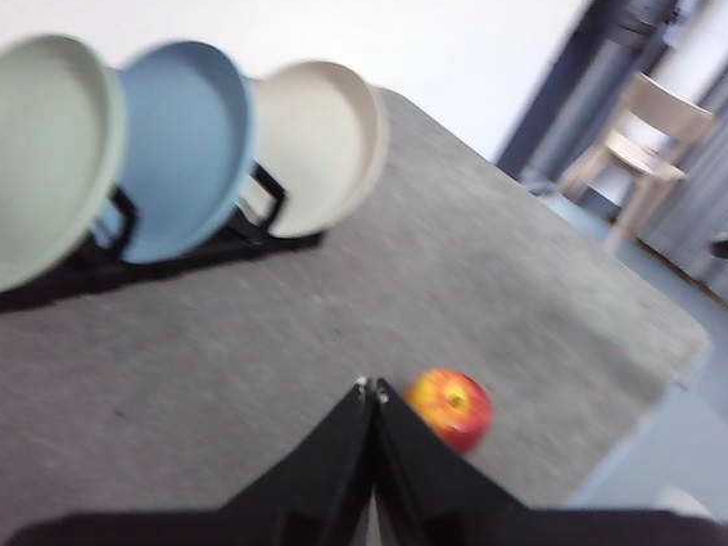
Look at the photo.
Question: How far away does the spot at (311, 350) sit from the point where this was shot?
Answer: approximately 527 millimetres

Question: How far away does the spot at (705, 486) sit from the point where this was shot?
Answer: approximately 1881 millimetres

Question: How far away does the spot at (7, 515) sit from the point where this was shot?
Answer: approximately 334 millimetres

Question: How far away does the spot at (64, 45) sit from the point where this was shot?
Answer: approximately 452 millimetres

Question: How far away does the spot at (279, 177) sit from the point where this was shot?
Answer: approximately 627 millimetres

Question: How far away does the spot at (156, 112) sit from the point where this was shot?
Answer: approximately 533 millimetres

